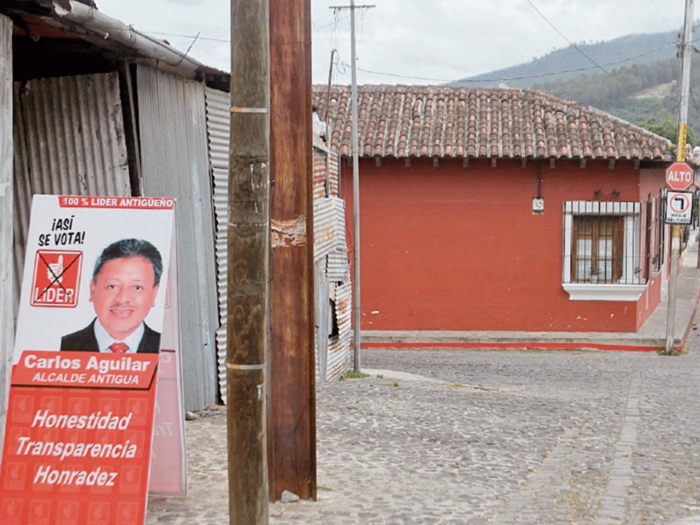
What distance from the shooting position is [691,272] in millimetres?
37276

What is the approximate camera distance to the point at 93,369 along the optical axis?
540cm

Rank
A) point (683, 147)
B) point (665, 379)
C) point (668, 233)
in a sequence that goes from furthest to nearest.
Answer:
point (668, 233) > point (683, 147) > point (665, 379)

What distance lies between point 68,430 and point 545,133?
17781mm

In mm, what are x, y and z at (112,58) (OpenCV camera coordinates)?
(-1827, -1568, 7925)

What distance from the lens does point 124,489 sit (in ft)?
17.4

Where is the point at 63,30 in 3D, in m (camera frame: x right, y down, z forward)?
(-1.87, -1.52, 6.73)

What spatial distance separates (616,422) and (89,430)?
6850 millimetres

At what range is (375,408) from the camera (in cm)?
1035

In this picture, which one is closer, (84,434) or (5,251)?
(84,434)

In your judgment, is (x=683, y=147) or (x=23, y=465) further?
(x=683, y=147)

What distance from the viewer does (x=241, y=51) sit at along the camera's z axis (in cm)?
440

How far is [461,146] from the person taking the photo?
70.3ft

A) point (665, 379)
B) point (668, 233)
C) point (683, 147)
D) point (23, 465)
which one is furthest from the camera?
point (668, 233)

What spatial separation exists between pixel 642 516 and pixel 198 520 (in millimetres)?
2817

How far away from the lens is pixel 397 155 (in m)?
21.2

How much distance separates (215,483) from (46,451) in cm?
144

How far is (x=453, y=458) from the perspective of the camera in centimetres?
811

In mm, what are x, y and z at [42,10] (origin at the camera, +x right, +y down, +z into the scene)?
(-1841, -1509, 6177)

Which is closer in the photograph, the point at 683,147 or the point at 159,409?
the point at 159,409

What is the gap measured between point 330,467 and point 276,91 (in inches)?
112

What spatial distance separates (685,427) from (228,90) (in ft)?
18.8

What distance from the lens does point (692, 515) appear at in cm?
644
